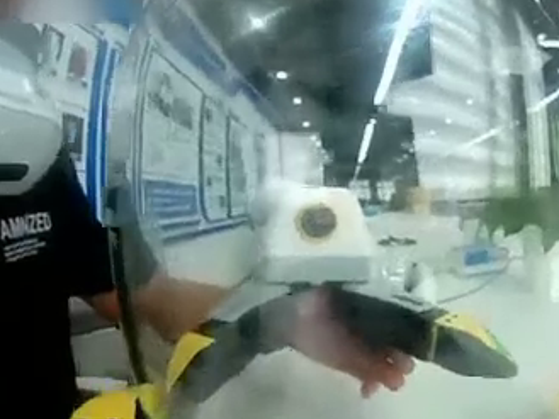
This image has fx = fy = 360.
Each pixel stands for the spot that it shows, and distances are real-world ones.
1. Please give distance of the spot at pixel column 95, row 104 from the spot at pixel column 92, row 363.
130cm
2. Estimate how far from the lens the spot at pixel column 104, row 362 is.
130cm
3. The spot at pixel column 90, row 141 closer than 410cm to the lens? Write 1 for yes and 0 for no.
1
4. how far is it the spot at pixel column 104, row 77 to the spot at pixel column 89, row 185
62cm
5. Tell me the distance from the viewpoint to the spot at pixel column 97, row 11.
162cm
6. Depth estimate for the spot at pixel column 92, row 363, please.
127cm
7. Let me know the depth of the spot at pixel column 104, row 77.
180cm
